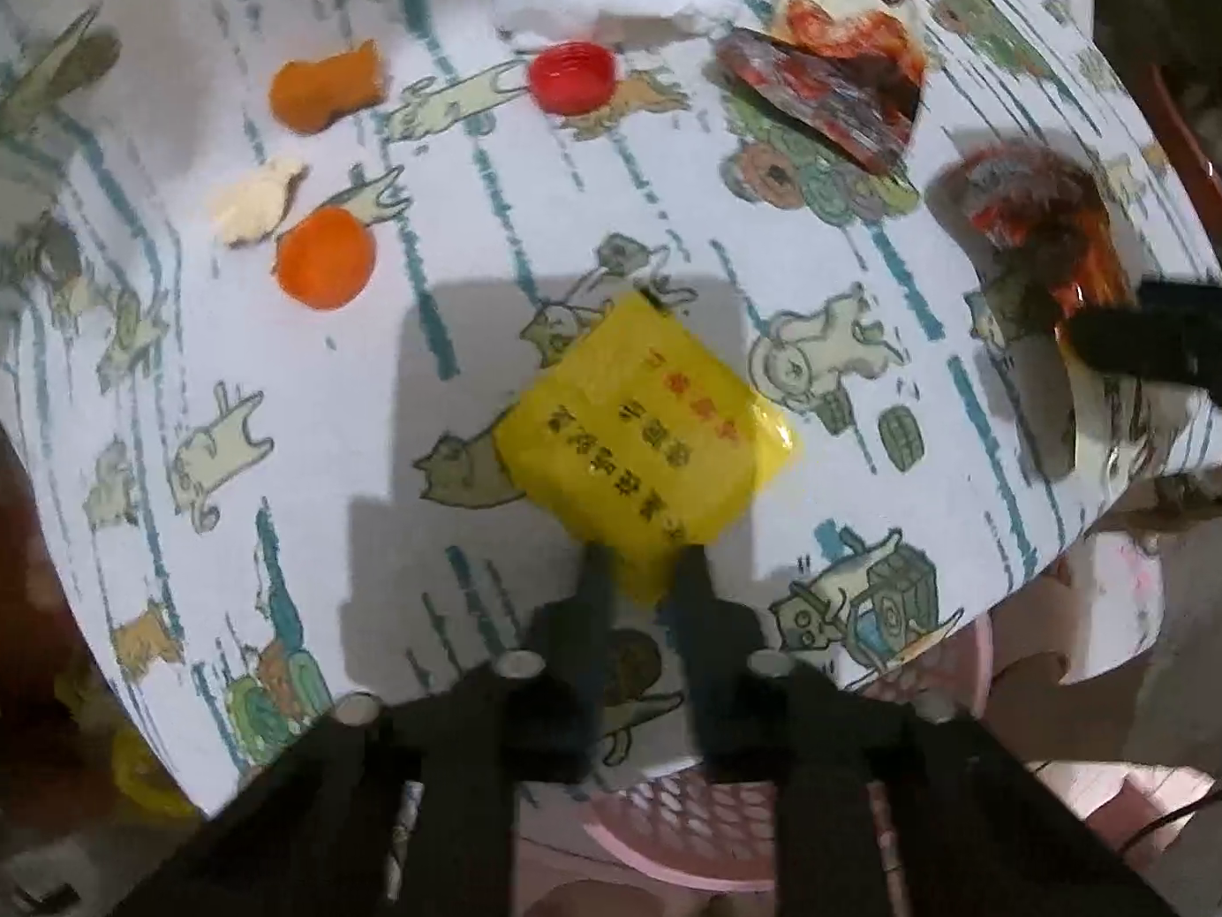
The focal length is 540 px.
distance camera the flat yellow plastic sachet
around 5.0 inches

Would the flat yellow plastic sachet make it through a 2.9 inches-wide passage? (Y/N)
Y

